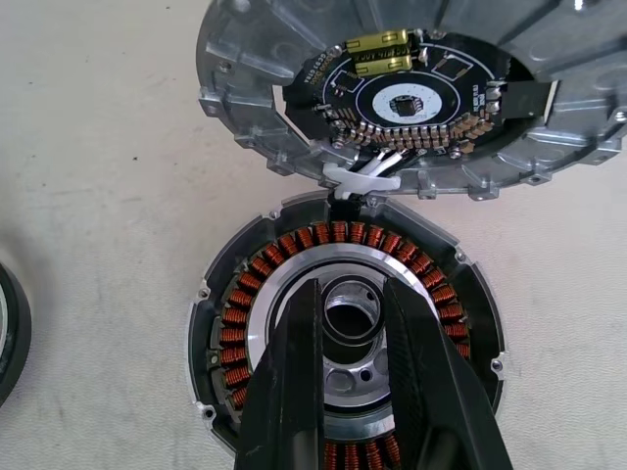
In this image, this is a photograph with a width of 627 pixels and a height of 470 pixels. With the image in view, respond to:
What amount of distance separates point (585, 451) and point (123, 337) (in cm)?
15.7

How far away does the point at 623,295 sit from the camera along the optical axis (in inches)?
5.63

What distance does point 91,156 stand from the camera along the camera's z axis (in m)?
0.170

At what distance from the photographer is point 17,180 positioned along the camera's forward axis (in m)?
0.162

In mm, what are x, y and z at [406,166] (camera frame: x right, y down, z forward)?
(27, -19, 107)

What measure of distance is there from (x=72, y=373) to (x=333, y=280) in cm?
9.5

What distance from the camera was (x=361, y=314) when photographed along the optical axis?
0.389 ft

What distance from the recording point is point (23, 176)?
164 millimetres

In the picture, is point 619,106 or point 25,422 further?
point 25,422

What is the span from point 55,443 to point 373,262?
0.117 meters

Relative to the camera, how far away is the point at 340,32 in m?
0.063

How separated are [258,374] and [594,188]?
17.1cm

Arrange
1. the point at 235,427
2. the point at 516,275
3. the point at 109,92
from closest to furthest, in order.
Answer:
the point at 235,427, the point at 516,275, the point at 109,92

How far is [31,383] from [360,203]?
0.126 metres

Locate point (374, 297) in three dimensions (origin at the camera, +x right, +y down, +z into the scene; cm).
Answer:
(2.0, 1.9, 11.6)

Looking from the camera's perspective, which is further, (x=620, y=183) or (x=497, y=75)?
(x=620, y=183)

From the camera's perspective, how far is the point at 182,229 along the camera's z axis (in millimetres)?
155

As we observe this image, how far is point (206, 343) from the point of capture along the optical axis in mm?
114

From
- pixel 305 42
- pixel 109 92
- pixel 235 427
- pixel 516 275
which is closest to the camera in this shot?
pixel 305 42

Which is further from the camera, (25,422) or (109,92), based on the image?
(109,92)

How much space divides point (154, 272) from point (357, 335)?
8.2cm

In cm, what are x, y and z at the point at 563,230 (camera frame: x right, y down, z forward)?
(10.3, -0.1, 15.4)

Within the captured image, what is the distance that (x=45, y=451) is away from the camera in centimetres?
12.0
